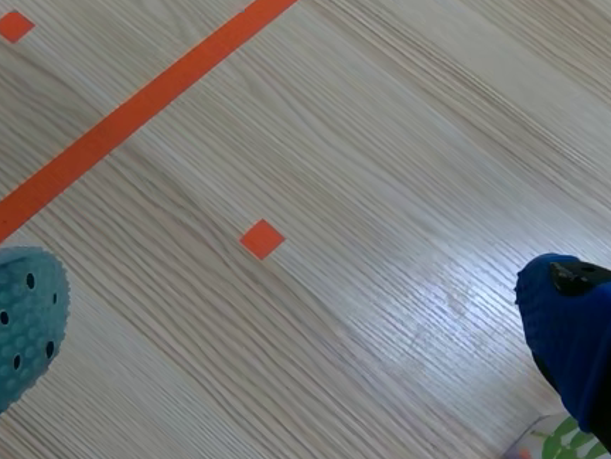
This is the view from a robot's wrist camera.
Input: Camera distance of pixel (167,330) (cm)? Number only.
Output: 31.0
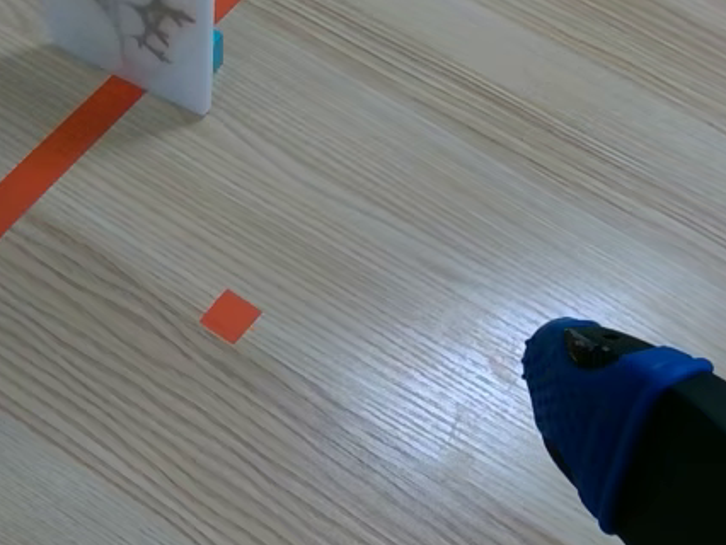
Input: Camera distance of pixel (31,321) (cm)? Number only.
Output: 27.3
